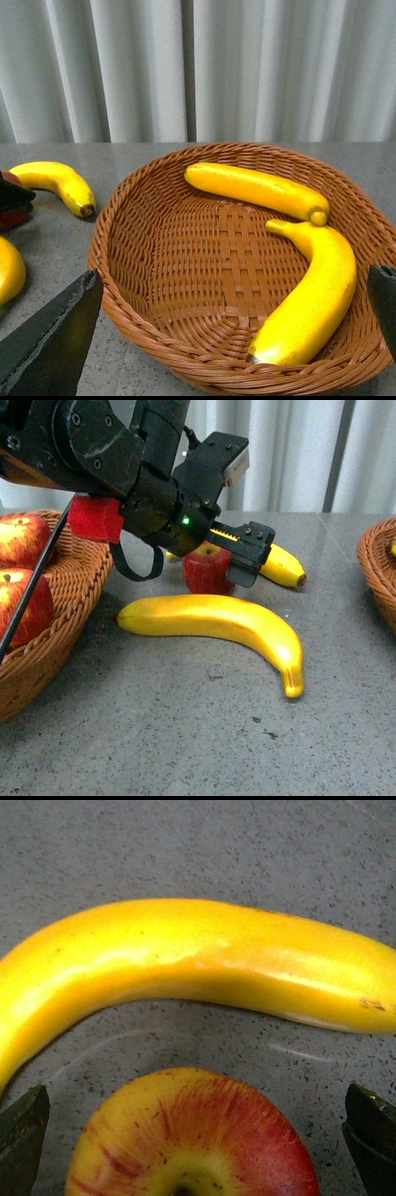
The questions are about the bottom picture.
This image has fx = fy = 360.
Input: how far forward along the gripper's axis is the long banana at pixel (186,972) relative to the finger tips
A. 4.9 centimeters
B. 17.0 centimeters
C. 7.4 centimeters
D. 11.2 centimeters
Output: A
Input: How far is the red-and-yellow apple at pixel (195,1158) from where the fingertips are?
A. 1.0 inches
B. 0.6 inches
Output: A
